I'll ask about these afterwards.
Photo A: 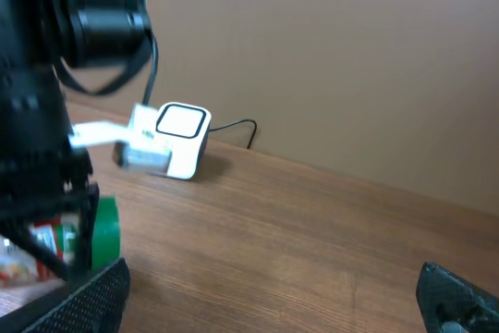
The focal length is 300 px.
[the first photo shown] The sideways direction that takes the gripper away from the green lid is right.
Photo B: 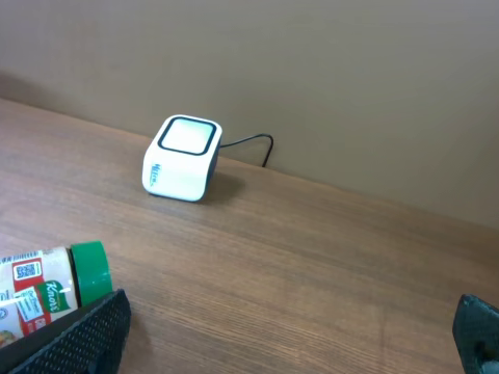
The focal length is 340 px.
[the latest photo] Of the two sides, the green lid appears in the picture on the left.
